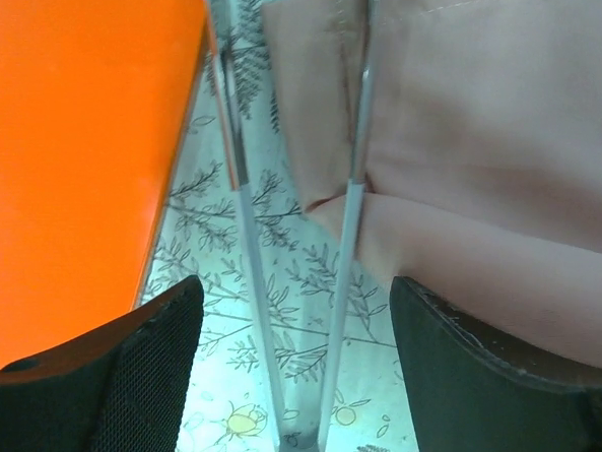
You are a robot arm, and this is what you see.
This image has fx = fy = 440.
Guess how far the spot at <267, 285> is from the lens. approximately 19.3 centimeters
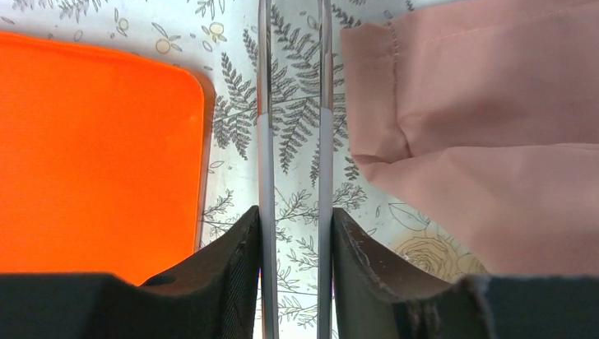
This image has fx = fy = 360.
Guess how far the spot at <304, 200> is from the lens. approximately 21.6 centimeters
